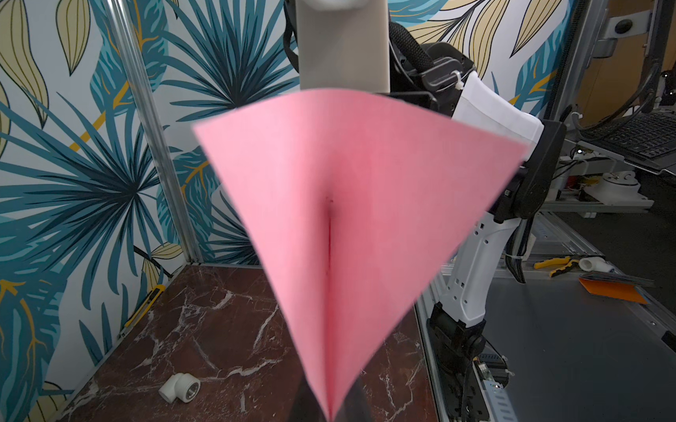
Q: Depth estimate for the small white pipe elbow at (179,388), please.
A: About 510 mm.
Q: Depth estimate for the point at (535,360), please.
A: About 587 mm.
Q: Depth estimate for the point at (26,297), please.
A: About 469 mm.
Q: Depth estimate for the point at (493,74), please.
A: About 612 mm.
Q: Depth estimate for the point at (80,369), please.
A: About 566 mm.
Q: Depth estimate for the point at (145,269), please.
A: About 734 mm.
